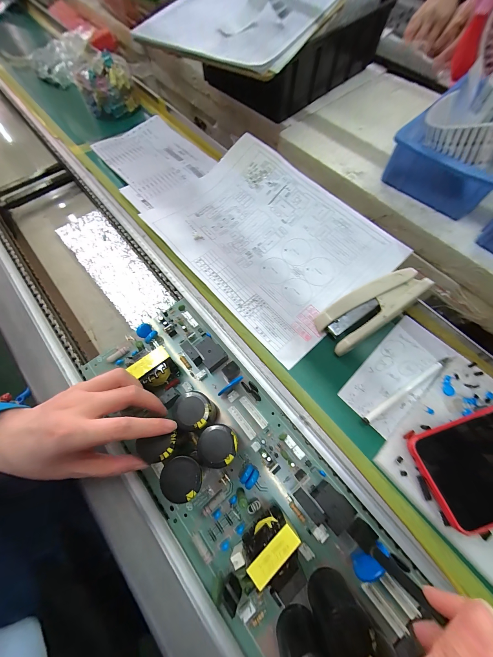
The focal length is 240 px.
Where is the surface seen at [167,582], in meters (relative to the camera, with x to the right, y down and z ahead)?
(-0.068, 0.216, 0.206)

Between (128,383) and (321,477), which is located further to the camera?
(321,477)

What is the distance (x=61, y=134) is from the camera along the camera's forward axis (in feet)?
1.46

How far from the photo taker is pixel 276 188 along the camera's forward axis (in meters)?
0.34

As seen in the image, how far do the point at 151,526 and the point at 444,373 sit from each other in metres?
0.34

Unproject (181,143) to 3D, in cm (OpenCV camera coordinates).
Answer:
(-12.0, -34.2, 44.7)

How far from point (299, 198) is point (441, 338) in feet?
0.82

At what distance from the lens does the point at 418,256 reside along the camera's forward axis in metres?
0.34

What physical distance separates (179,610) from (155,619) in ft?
0.06

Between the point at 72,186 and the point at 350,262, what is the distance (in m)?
0.64

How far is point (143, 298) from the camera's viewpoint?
43.5 cm

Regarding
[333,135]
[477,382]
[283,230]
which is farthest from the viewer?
[333,135]

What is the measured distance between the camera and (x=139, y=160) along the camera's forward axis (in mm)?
419

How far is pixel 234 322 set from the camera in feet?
0.95

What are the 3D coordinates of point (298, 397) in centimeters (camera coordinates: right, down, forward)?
(5.5, 7.4, 25.7)

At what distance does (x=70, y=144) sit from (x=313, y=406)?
593 mm

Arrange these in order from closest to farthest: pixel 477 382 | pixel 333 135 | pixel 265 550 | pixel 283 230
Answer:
1. pixel 265 550
2. pixel 477 382
3. pixel 283 230
4. pixel 333 135

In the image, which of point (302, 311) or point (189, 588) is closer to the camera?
point (189, 588)

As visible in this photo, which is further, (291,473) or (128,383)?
(291,473)

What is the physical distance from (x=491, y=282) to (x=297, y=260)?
0.23 meters

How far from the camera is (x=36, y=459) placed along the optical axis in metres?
0.18

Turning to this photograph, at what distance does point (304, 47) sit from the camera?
0.33 m

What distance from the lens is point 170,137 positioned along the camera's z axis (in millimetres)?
453
